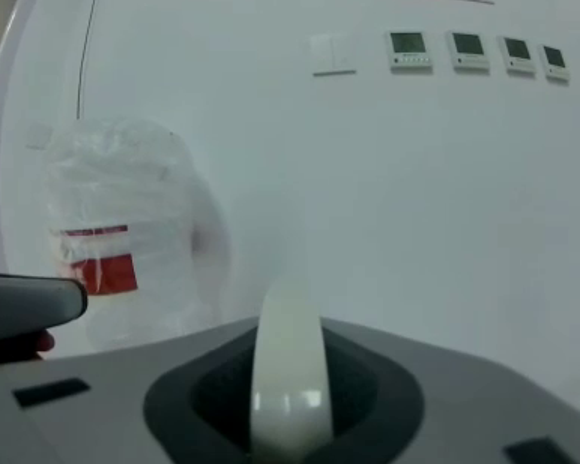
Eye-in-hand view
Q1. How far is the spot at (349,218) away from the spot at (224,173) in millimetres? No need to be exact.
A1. 275 mm

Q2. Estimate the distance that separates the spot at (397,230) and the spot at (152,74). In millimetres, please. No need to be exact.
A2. 709 mm

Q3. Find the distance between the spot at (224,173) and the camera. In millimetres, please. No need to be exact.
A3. 461 mm

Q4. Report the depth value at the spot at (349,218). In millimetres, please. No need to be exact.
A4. 427 mm

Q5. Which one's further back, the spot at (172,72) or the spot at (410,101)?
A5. the spot at (172,72)

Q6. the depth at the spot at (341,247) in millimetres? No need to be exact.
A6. 438 mm

